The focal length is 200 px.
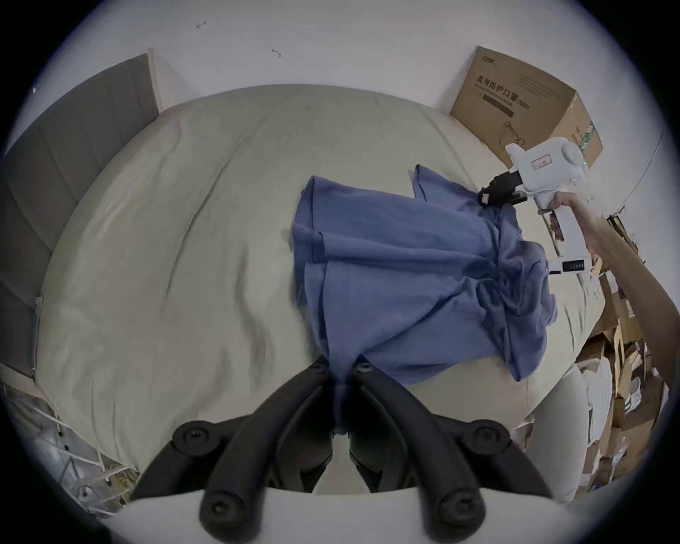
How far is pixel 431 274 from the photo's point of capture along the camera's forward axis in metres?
0.190

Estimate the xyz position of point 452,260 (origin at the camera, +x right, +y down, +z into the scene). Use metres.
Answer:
(0.120, -0.014, 0.194)

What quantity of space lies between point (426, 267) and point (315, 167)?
0.725ft

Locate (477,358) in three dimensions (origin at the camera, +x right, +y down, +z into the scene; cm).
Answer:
(15.9, 9.9, 18.6)

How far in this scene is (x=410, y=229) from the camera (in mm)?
204

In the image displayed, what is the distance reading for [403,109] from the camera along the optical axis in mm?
572

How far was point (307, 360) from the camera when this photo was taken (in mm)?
161

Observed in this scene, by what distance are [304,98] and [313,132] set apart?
31.3cm

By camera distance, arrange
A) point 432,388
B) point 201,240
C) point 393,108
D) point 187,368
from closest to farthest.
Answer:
point 187,368
point 432,388
point 201,240
point 393,108

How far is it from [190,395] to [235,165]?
0.316 metres

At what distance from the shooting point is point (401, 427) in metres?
0.050

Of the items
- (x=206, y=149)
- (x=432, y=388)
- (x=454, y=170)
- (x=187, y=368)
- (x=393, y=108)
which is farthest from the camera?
(x=393, y=108)

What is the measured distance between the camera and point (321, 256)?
6.73 inches

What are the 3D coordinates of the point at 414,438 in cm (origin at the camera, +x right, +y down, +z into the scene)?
(2.2, 4.9, 4.4)

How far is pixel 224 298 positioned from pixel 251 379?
0.081 m

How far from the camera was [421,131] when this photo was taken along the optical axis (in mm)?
465

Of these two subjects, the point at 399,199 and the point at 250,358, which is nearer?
the point at 250,358

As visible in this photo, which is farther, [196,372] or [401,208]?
[401,208]

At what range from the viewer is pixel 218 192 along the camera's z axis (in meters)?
0.235

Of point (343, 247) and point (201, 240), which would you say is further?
point (201, 240)

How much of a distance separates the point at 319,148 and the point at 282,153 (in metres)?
0.067

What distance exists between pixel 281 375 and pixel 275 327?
0.043m

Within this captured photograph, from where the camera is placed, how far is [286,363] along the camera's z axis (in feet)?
0.517
